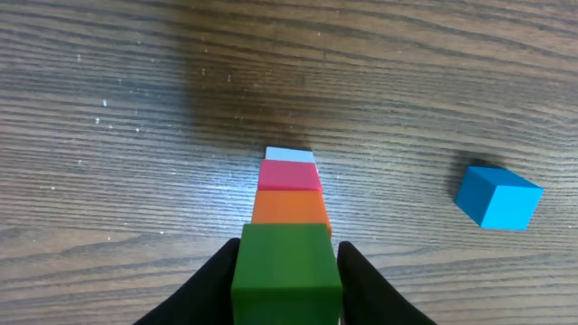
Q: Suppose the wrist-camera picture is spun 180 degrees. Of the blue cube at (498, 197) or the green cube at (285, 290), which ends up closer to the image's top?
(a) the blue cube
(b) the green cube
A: (b) the green cube
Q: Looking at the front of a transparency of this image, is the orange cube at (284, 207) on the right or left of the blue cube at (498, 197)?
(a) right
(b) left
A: (b) left
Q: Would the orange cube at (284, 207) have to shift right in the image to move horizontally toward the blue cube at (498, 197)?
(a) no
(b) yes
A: (b) yes
